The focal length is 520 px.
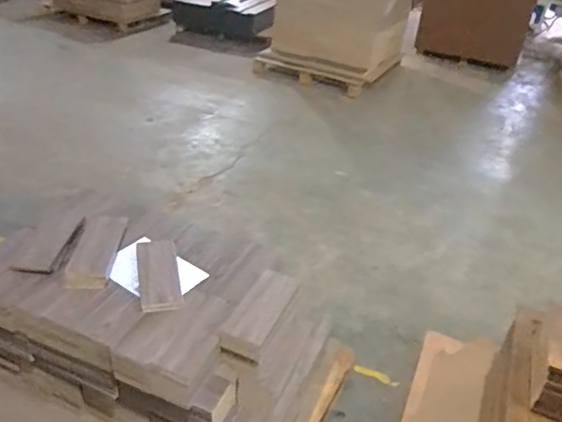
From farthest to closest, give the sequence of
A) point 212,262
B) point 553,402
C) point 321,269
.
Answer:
point 321,269 > point 212,262 > point 553,402

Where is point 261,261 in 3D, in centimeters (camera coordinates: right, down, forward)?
(-6.3, 16.3, 168.9)

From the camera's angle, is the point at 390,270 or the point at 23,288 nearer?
the point at 23,288

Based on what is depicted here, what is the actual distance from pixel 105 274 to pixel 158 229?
29.6 centimetres

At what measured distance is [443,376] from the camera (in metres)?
1.96

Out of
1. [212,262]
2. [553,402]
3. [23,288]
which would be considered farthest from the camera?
[212,262]

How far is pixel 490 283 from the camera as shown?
250.7cm

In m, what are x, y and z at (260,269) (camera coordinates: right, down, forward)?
(-0.064, 0.185, 1.645)

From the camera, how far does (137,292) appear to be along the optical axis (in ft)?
5.10

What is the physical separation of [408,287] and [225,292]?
47.37 inches

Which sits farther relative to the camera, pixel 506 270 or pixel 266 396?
pixel 506 270

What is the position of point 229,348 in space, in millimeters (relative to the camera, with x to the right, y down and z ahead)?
(-136, 365, 1389)

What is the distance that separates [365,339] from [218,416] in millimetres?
916

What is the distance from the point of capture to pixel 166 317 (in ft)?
4.79

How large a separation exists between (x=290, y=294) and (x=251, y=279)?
0.16 meters

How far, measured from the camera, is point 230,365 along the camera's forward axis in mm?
1418

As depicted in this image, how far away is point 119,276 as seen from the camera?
1.57m

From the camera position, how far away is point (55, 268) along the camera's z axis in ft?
5.19

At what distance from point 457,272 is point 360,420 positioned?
3.250 ft

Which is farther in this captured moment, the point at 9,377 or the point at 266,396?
the point at 9,377

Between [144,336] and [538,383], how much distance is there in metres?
1.04

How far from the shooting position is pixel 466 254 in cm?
264.9

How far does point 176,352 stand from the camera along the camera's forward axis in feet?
4.52
